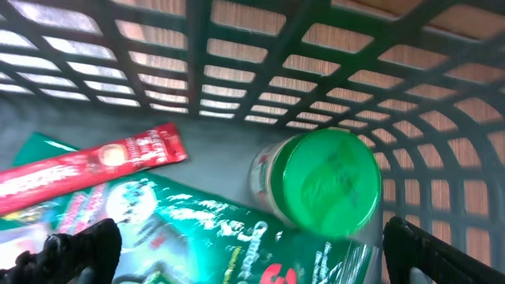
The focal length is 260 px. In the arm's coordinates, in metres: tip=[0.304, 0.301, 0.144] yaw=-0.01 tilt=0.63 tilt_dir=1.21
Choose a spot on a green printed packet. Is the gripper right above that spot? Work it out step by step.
Green printed packet: pixel (197, 236)
Going straight down, the gripper lands at: (217, 201)
Gap right in the picture ≈ -0.016 m
Gap up in the picture ≈ -0.027 m
Picture right, in the arm's axes = (cos(yaw), sin(yaw)) = (cos(-0.01), sin(-0.01)) = (1.000, -0.010)
Picture up, in the arm's axes = (-sin(yaw), cos(yaw)) = (0.010, 1.000)
Move = gap right × picture right + gap up × picture up = -0.016 × (1.000, -0.010) + (-0.027) × (0.010, 1.000) = (-0.016, -0.027) m
Target = tip + move = (0.304, 0.301) + (-0.016, -0.027) = (0.288, 0.274) m
Length of the move = √((-0.016)² + (-0.027)²) = 0.031 m
Lined up (within 0.02 m)? 0.031 ≥ 0.02, so no
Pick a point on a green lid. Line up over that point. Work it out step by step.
Green lid: pixel (331, 183)
Going straight down, the gripper lands at: (217, 201)
Gap right in the picture ≈ 0.058 m
Gap up in the picture ≈ 0.018 m
Picture right, in the arm's axes = (cos(yaw), sin(yaw)) = (cos(-0.01), sin(-0.01)) = (1.000, -0.010)
Picture up, in the arm's axes = (-sin(yaw), cos(yaw)) = (0.010, 1.000)
Move = gap right × picture right + gap up × picture up = 0.058 × (1.000, -0.010) + 0.018 × (0.010, 1.000) = (0.058, 0.017) m
Target = tip + move = (0.304, 0.301) + (0.058, 0.017) = (0.362, 0.318) m
Length of the move = √(0.058² + 0.017²) = 0.060 m
Already lined up (within 0.02 m)? 0.060 ≥ 0.02, so no
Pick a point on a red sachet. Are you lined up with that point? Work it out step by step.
Red sachet: pixel (95, 165)
Going straight down, the gripper lands at: (217, 201)
Gap right in the picture ≈ -0.092 m
Gap up in the picture ≈ 0.028 m
Picture right, in the arm's axes = (cos(yaw), sin(yaw)) = (cos(-0.01), sin(-0.01)) = (1.000, -0.010)
Picture up, in the arm's axes = (-sin(yaw), cos(yaw)) = (0.010, 1.000)
Move = gap right × picture right + gap up × picture up = -0.092 × (1.000, -0.010) + 0.028 × (0.010, 1.000) = (-0.092, 0.029) m
Target = tip + move = (0.304, 0.301) + (-0.092, 0.029) = (0.212, 0.330) m
Length of the move = √((-0.092)² + 0.029²) = 0.096 m
Lined up (within 0.02 m)? 0.096 ≥ 0.02, so no
